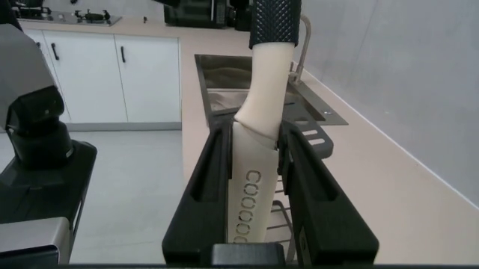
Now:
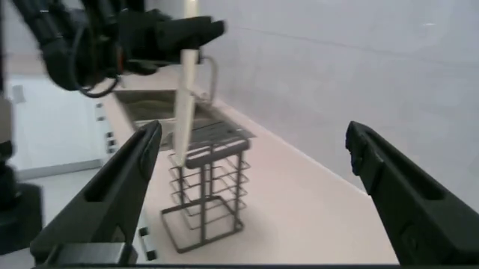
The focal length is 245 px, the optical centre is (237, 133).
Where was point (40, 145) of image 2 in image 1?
[137, 102]
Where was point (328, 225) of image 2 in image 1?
out of view
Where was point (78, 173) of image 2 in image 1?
[165, 132]
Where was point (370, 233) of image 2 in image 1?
out of view
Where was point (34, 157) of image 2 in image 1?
[132, 112]
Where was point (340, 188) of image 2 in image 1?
out of view
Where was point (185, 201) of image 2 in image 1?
hidden
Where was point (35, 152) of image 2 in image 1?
[133, 108]
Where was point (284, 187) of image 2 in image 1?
[378, 216]
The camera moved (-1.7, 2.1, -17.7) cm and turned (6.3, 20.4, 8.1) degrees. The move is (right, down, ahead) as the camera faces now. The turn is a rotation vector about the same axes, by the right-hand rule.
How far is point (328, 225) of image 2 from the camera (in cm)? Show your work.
Same point in image 1: out of view, so can't triangulate
Depth by eye: about 51.1 cm
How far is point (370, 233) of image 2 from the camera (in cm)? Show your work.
Same point in image 1: out of view, so can't triangulate
Depth by eye: about 50.2 cm
